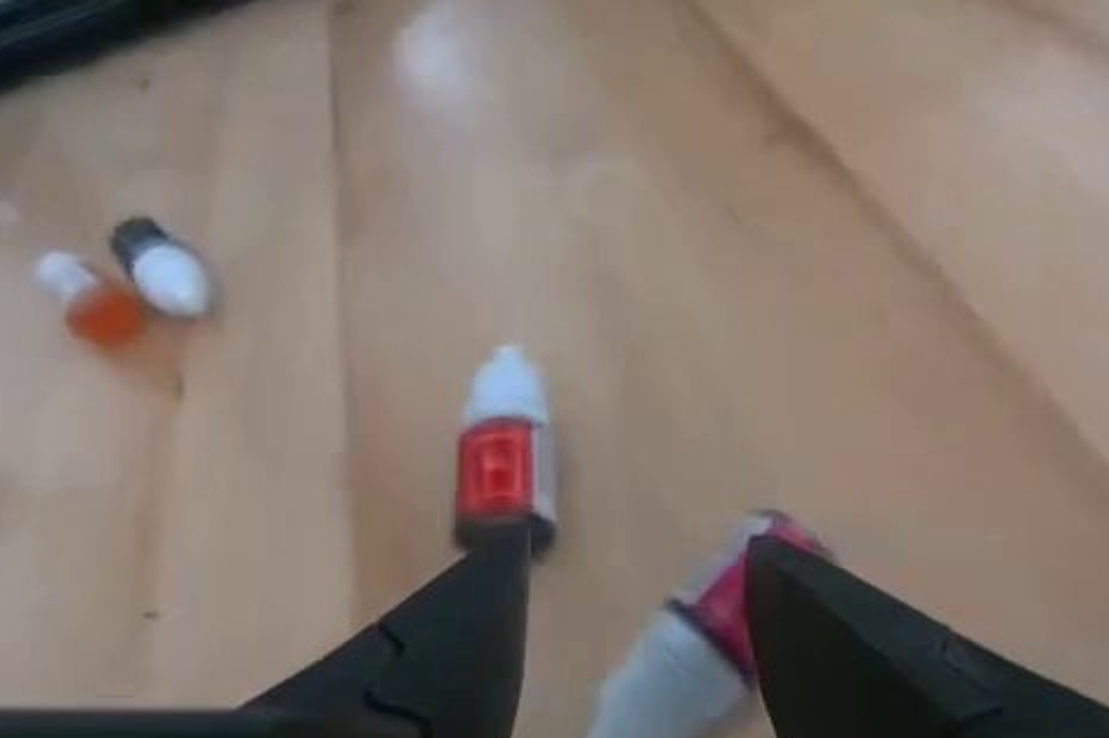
For the small orange-capped vial, the width is two centimetres.
The distance from the camera to the small orange-capped vial is twenty-two centimetres.
